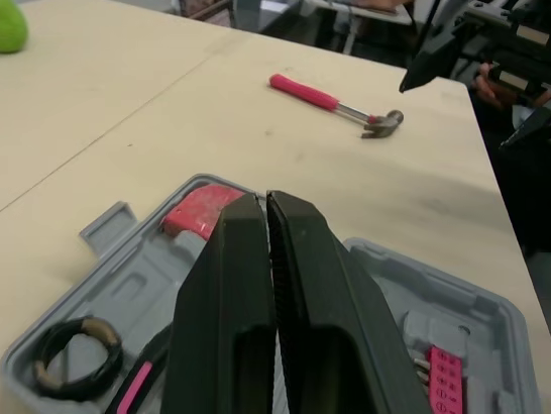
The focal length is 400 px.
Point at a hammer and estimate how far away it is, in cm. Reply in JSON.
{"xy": [378, 126], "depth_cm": 45.9}
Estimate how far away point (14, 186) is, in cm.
32.2
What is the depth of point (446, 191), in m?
0.389
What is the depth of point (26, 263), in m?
0.259
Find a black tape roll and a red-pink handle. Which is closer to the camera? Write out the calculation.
Black tape roll: pixel (87, 388), depth: about 18.1 cm
Red-pink handle: pixel (318, 98), depth: about 51.2 cm
Depths: 18.1 < 51.2
Closer to the camera: black tape roll
